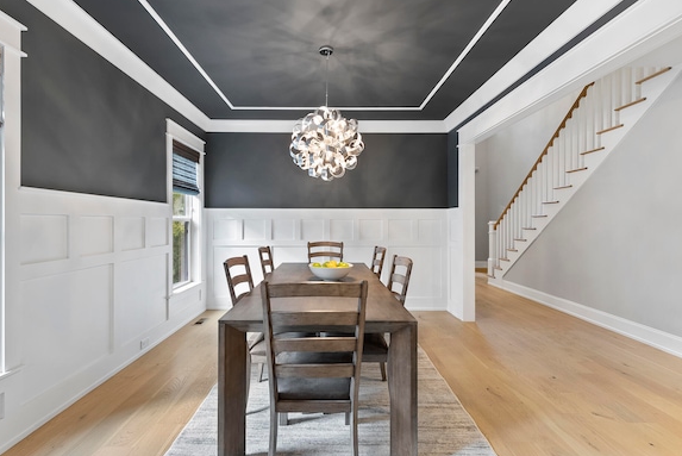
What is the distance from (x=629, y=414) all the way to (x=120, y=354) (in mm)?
3674

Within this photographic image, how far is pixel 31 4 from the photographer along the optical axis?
2159 millimetres

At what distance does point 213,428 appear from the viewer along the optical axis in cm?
229

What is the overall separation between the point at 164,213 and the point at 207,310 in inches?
72.1

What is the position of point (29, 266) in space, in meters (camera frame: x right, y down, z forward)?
(-1.78, 0.22, 2.16)

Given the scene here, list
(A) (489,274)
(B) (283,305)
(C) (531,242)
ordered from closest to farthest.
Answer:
1. (B) (283,305)
2. (C) (531,242)
3. (A) (489,274)

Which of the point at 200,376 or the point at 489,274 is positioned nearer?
the point at 200,376

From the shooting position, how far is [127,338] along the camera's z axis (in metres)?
3.24

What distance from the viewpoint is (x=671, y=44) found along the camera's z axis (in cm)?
267

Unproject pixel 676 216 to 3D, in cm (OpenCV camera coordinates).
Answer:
(314, -11, 373)

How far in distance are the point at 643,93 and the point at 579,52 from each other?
2.07m

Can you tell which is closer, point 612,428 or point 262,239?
point 612,428

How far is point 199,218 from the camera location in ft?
16.8

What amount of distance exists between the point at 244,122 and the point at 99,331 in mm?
3368

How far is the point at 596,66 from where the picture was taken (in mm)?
2494

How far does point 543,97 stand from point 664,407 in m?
2.33

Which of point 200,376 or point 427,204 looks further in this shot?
point 427,204

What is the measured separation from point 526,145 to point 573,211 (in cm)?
387

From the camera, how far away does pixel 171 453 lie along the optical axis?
204cm

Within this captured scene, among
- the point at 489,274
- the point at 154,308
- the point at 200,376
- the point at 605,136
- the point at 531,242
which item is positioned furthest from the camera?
the point at 489,274

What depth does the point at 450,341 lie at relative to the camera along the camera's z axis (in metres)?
4.03

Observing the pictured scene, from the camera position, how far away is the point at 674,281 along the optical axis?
3738 millimetres

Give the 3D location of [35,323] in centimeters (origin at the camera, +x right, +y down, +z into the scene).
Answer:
(-178, 55, 222)
